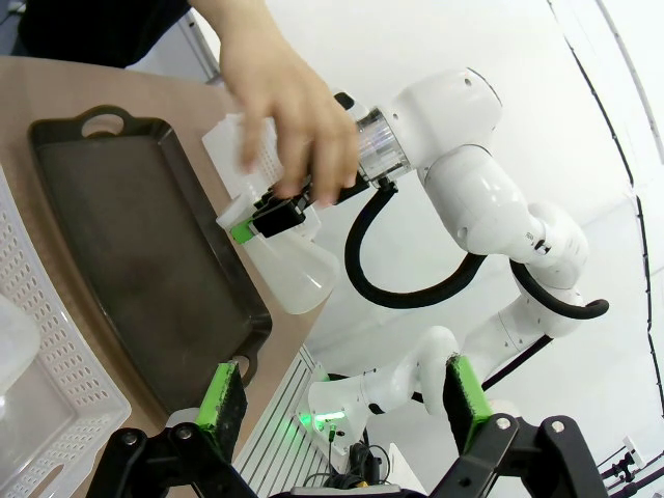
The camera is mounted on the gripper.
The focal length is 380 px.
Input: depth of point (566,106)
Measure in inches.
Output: 47.3
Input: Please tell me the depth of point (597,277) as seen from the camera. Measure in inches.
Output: 55.2
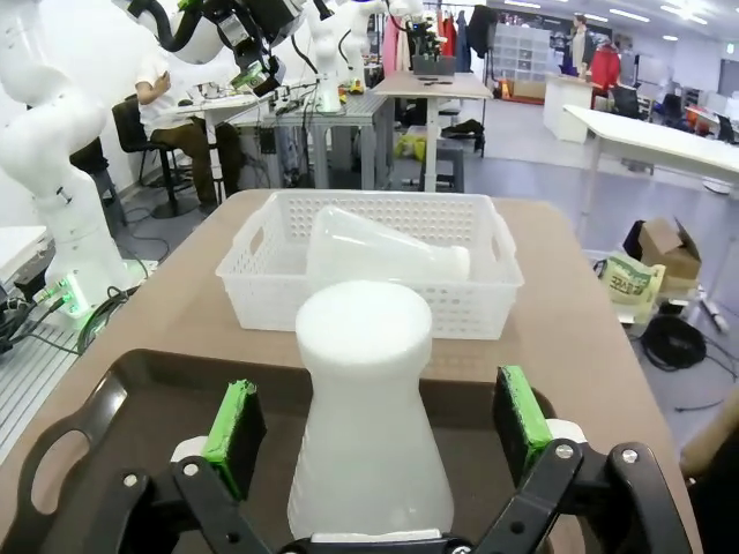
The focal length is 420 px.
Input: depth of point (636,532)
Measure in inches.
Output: 2.4
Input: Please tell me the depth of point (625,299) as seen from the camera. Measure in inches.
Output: 59.6
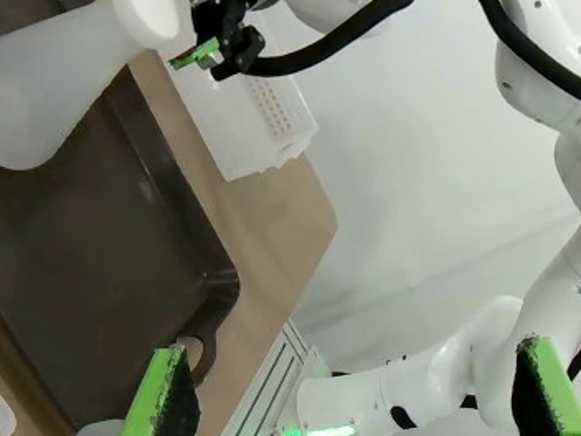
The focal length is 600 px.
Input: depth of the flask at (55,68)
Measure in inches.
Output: 14.1
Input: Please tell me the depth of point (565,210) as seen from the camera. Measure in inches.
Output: 61.9
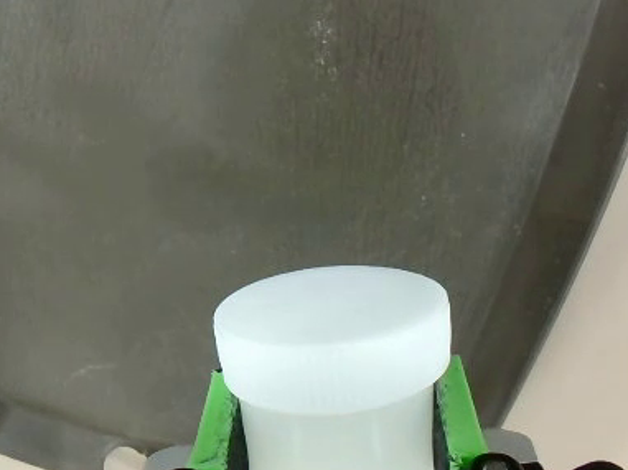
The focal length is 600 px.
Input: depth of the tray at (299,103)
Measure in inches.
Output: 8.6
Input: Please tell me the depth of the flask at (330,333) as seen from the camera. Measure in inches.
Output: 4.8
